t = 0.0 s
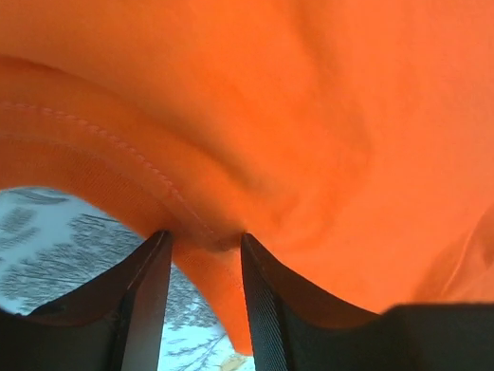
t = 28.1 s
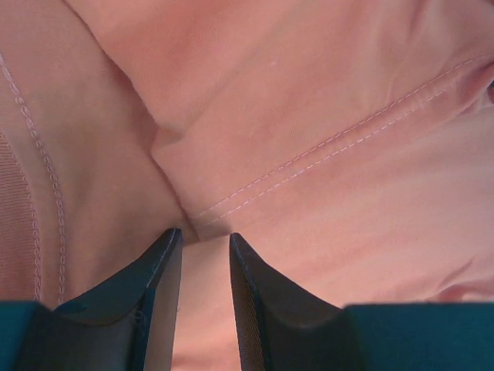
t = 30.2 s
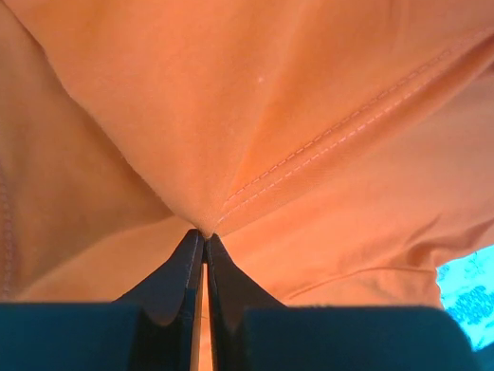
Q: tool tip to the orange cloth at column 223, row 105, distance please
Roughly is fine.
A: 5 cm
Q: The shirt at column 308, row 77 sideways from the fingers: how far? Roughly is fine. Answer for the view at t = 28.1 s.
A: right 4 cm
